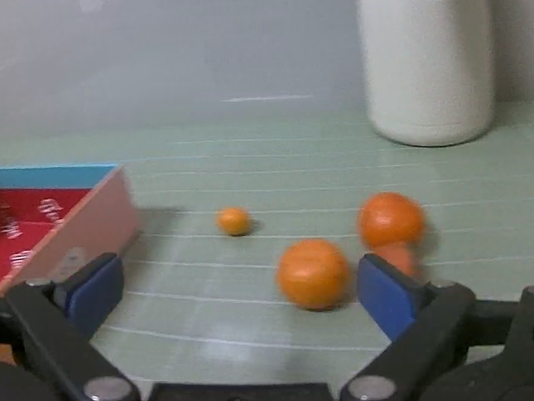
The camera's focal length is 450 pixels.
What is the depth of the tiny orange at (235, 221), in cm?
32.0
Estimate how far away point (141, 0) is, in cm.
55.6
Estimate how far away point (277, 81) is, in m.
0.550
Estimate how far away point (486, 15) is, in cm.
35.5
